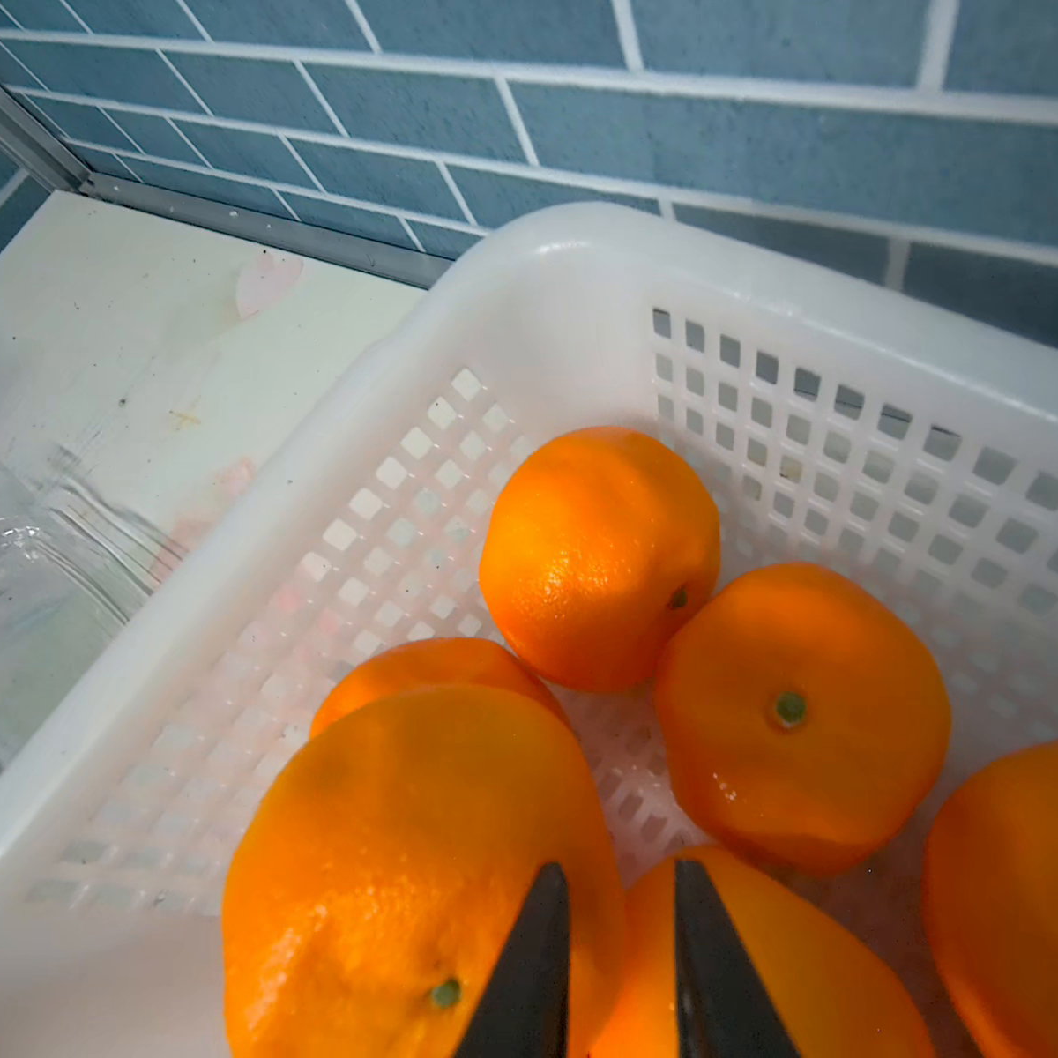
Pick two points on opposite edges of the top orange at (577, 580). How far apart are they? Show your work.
Real size ≈ 7.1 cm
Opposite edges: (520, 657), (673, 452)
Size in pixels = √((673 − 520)² + (657 − 452)²) = 256 px
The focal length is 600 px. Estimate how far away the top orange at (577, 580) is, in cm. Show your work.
Distance = focal length × real size ÷ size in pixels = 600 × 7.1 ÷ 256 = 16.6 cm
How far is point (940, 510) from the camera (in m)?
0.14
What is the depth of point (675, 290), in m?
0.15
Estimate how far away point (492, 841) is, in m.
0.10
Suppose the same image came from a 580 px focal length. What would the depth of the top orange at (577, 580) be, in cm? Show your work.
Distance = focal length × real size ÷ size in pixels = 580 × 7.1 ÷ 256 = 16.1 cm
